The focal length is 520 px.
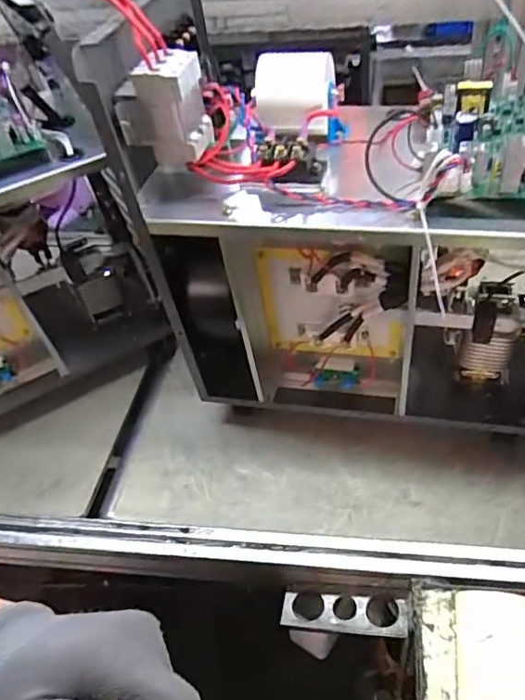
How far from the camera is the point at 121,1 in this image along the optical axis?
0.480 m

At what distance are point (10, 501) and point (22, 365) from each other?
215 mm

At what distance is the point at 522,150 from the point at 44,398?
719mm

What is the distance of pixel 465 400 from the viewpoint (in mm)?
709

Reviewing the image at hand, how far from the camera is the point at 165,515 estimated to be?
0.670 metres

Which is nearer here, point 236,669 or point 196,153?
point 196,153

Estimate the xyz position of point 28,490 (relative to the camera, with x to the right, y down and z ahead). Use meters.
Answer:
(-0.319, 0.198, 0.737)

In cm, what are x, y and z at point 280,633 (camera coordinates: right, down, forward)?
(4.3, 68.7, 119.4)

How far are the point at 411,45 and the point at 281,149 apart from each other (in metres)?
1.326

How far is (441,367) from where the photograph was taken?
707 mm

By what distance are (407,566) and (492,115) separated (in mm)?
487

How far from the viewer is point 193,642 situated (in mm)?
1235

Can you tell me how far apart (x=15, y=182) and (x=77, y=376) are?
30.8 cm

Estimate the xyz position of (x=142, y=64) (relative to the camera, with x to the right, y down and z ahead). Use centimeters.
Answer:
(-10.2, -24.5, 50.3)

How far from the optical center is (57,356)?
2.736 ft

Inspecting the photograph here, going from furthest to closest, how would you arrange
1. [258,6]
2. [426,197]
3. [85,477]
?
[258,6] → [85,477] → [426,197]

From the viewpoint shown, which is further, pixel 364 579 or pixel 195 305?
pixel 195 305

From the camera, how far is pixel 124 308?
35.27 inches

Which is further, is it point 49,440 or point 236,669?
point 236,669

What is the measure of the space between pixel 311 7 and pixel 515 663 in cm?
86.6

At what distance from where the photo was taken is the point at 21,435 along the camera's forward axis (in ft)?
2.671

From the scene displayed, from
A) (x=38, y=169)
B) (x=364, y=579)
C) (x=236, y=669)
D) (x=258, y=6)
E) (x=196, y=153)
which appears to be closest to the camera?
(x=196, y=153)

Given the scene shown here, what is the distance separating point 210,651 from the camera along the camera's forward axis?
121.8 centimetres
